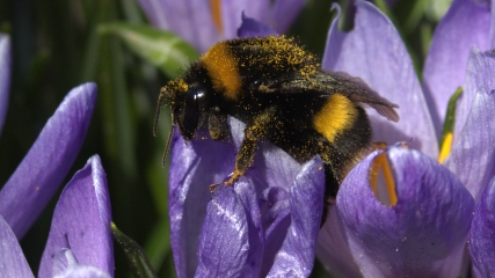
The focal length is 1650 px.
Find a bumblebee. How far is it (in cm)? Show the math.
Position in the image: (276, 103)
Opposite edges: (172, 80), (397, 119)
Apparent size = √((397 − 172)² + (119 − 80)²) = 228 px
Physical size ≈ 2.5 cm
Distance from the camera = focal length × physical size ÷ apparent size = 1650 × 2.5 ÷ 228 = 18.1 cm
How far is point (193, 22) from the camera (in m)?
0.210
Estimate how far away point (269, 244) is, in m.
0.169
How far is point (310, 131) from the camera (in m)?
0.177
